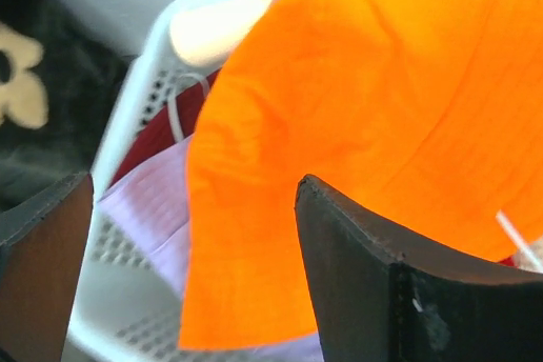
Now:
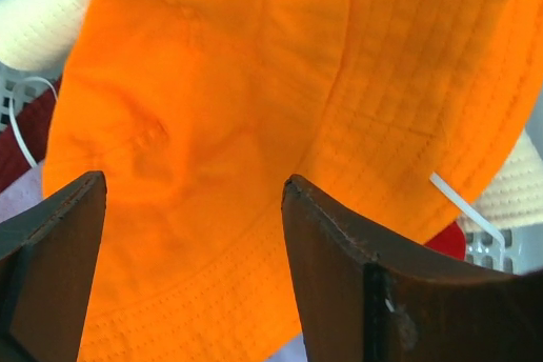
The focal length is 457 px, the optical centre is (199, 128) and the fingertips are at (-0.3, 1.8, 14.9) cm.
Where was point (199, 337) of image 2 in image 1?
[286, 292]
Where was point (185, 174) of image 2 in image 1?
[297, 170]
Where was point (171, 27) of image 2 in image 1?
[310, 58]
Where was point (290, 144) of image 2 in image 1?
[386, 166]
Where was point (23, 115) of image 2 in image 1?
[178, 102]
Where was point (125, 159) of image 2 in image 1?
[254, 149]
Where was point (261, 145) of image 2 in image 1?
[361, 162]
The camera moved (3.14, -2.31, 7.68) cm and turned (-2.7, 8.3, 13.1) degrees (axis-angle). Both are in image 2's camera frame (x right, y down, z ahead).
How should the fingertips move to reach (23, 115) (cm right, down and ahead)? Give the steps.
In image 1: (178, 102)
Lens distortion: small
Corrected for the turn = (178, 102) rotated by (2.7, -8.3, -13.1) degrees = (103, 93)
Disparity in x = 103 - 23 = 80 px
Pixels from centre = 103 - 199 = -96 px
Depth = (focal length · move right - pixels from centre · move ahead) / disparity = (457 · 3.14 - (-96) · 7.68) / 80 = (1434.98 - (-737.28)) / 80 = 2172.26 / 80 = 27.2 cm
Right of the camera = (x - centre x) · depth / focal length = (23 - 199) · 27.2 / 457 = -10.5 cm
Down from the camera = (y - centre y) · depth / focal length = (115 - 128) · 27.2 / 457 = -0.8 cm
Offset = (right, down, depth) - fingertips = (-10.5, -0.8, 27.2) - (-0.3, 1.8, 14.9) = (-10.2, -2.6, 12.3) cm
Between the fingers? no
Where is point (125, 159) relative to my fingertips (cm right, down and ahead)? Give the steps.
In image 1: (254, 149)
Lens distortion: small
Corrected for the turn = (254, 149) rotated by (2.7, -8.3, -13.1) degrees = (189, 122)
Disparity in x = 189 - 125 = 64 px
Pixels from centre = 189 - 199 = -10 px
Depth = (focal length · move right - pixels from centre · move ahead) / disparity = (457 · 3.14 - (-10) · 7.68) / 64 = (1434.98 - (-76.8)) / 64 = 1511.78 / 64 = 23.6 cm
Right of the camera = (x - centre x) · depth / focal length = (125 - 199) · 23.6 / 457 = -3.8 cm
Down from the camera = (y - centre y) · depth / focal length = (159 - 128) · 23.6 / 457 = 1.6 cm
Offset = (right, down, depth) - fingertips = (-3.8, 1.6, 23.6) - (-0.3, 1.8, 14.9) = (-3.5, -0.2, 8.7) cm
Between the fingers? no
